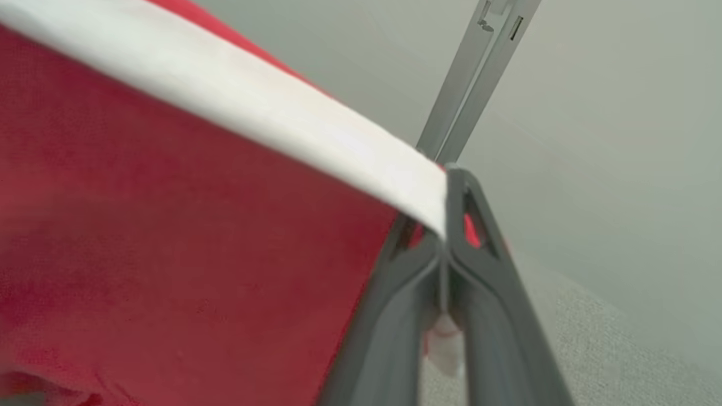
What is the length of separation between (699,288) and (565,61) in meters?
0.342

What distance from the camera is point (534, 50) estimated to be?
55.4 cm

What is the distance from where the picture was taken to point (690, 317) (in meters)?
0.612

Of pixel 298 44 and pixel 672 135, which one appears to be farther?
pixel 298 44

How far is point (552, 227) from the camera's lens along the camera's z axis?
653 mm

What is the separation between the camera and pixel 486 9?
1.836 ft

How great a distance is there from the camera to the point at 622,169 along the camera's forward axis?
0.568 metres

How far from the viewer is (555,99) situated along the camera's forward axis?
569 millimetres

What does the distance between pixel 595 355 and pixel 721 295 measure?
0.986 feet

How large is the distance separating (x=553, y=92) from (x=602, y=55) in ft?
0.238

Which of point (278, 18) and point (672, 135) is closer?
point (672, 135)

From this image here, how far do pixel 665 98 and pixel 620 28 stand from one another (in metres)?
0.096

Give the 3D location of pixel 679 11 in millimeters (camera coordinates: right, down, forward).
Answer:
(334, -200, 455)

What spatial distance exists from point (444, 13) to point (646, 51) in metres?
0.246

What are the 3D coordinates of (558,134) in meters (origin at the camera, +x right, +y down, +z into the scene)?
(0.249, -0.085, 0.588)

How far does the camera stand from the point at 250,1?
2.388ft

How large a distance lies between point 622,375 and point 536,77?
13.42 inches

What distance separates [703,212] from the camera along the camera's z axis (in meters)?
0.543

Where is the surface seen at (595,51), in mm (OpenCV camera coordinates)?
(269, -173, 519)

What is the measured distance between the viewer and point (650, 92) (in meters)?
0.511
